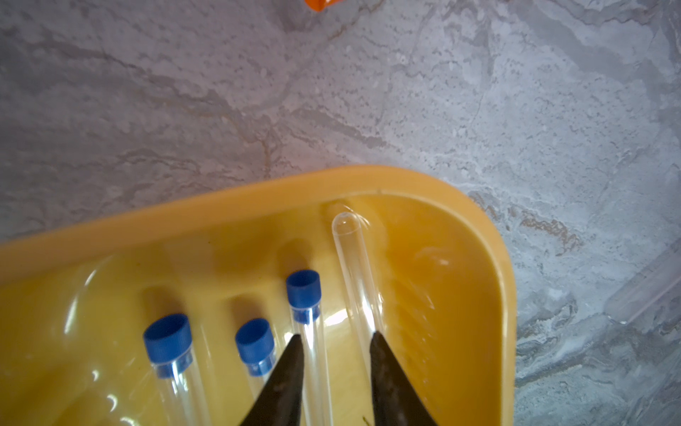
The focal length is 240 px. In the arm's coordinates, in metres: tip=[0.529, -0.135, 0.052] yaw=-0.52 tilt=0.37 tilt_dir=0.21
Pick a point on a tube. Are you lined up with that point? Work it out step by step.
Tube: at (166, 336)
Going straight down, the gripper lands at: (322, 302)
Gap right in the picture ≈ -0.065 m
Gap up in the picture ≈ 0.005 m (as if seen from straight overhead; perspective puts the point's pixel below the landing spot)
Picture right, in the arm's axes = (cos(yaw), sin(yaw)) = (cos(-0.52), sin(-0.52)) = (0.868, -0.497)
Picture up, in the arm's axes = (-sin(yaw), cos(yaw)) = (0.497, 0.868)
Move = gap right × picture right + gap up × picture up = -0.065 × (0.868, -0.497) + 0.005 × (0.497, 0.868) = (-0.054, 0.037) m
Target = tip + move = (0.529, -0.135) + (-0.054, 0.037) = (0.475, -0.098) m
Length of the move = √((-0.054)² + 0.037²) = 0.065 m
Lined up (within 0.02 m)? 0.065 ≥ 0.02, so no
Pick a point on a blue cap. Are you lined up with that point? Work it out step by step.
Blue cap: at (254, 338)
Going straight down, the gripper lands at: (322, 302)
Gap right in the picture ≈ -0.034 m
Gap up in the picture ≈ -0.003 m
Picture right, in the arm's axes = (cos(yaw), sin(yaw)) = (cos(-0.52), sin(-0.52)) = (0.868, -0.497)
Picture up, in the arm's axes = (-sin(yaw), cos(yaw)) = (0.497, 0.868)
Move = gap right × picture right + gap up × picture up = -0.034 × (0.868, -0.497) + (-0.003) × (0.497, 0.868) = (-0.031, 0.014) m
Target = tip + move = (0.529, -0.135) + (-0.031, 0.014) = (0.498, -0.121) m
Length of the move = √((-0.031)² + 0.014²) = 0.034 m
Lined up (within 0.02 m)? 0.034 ≥ 0.02, so no
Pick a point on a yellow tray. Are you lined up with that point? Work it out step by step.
Yellow tray: at (204, 255)
Going straight down, the gripper lands at: (322, 302)
Gap right in the picture ≈ -0.051 m
Gap up in the picture ≈ 0.031 m
Picture right, in the arm's axes = (cos(yaw), sin(yaw)) = (cos(-0.52), sin(-0.52)) = (0.868, -0.497)
Picture up, in the arm's axes = (-sin(yaw), cos(yaw)) = (0.497, 0.868)
Move = gap right × picture right + gap up × picture up = -0.051 × (0.868, -0.497) + 0.031 × (0.497, 0.868) = (-0.029, 0.052) m
Target = tip + move = (0.529, -0.135) + (-0.029, 0.052) = (0.500, -0.083) m
Length of the move = √((-0.029)² + 0.052²) = 0.060 m
Lined up (within 0.02 m)? 0.060 ≥ 0.02, so no
